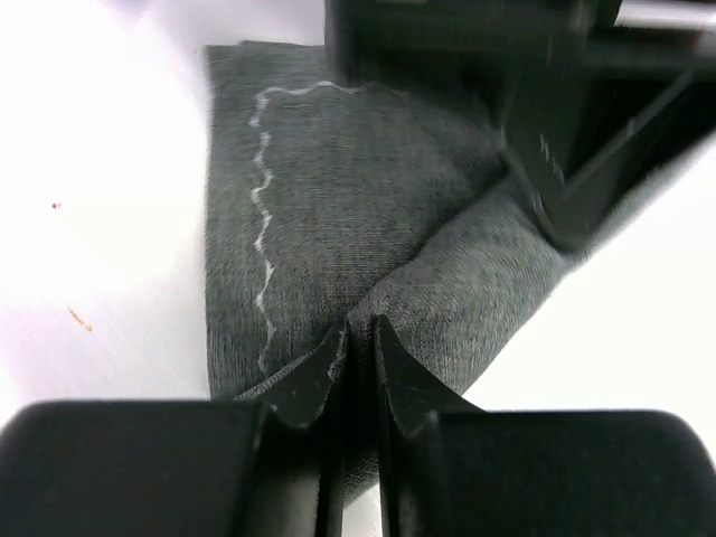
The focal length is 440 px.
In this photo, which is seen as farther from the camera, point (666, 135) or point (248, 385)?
point (248, 385)

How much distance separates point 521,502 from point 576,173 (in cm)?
12.4

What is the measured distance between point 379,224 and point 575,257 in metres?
0.08

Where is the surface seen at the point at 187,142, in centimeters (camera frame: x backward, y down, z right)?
(-17.4, -5.1, -6.7)

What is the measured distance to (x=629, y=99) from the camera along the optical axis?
11.3 cm

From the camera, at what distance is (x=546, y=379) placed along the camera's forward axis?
0.17 metres

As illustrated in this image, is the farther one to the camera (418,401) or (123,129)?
(123,129)

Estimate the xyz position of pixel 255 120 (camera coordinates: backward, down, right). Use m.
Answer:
(-0.180, -0.062, -0.042)

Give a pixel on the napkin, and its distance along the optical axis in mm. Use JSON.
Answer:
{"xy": [336, 224], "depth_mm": 169}

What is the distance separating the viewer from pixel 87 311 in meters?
0.16

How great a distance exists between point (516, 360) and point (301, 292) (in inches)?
3.46

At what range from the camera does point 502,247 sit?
0.518 ft

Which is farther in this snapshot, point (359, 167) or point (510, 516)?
point (359, 167)

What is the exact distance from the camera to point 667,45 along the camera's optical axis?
0.323 ft

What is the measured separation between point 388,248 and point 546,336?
2.89 inches

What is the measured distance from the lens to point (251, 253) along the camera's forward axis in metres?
0.16

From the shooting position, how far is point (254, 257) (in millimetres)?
163

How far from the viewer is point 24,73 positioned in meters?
0.17
